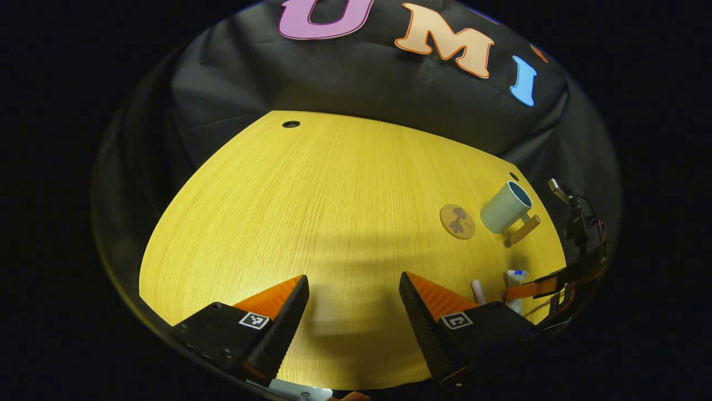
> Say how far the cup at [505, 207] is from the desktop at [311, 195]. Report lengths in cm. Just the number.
35.6
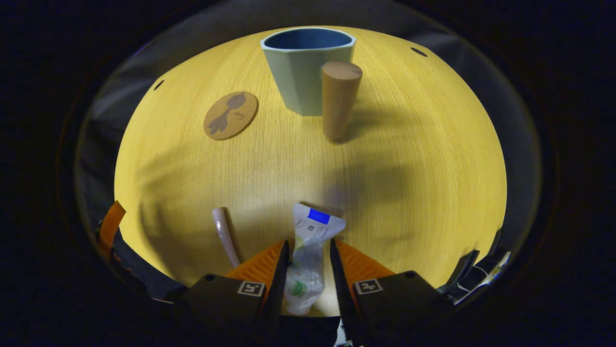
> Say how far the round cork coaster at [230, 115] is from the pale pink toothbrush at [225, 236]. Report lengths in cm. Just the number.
16.3
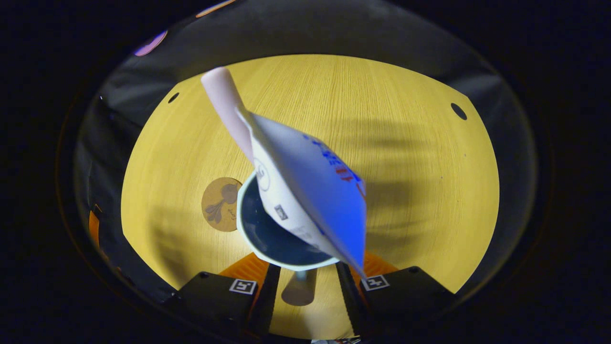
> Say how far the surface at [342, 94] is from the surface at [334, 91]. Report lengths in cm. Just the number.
1.4
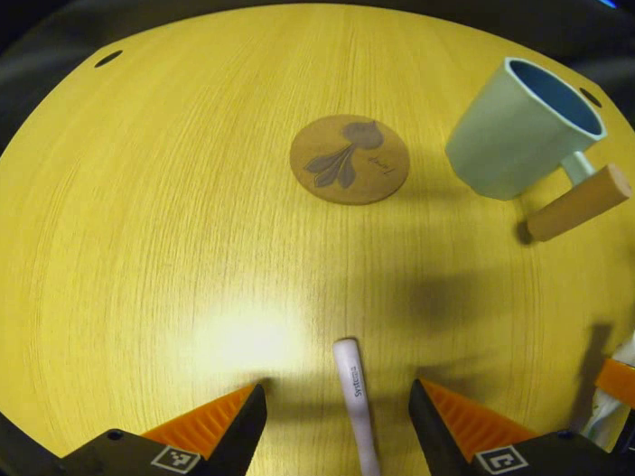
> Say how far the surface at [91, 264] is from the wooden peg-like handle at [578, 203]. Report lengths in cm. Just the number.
31.5
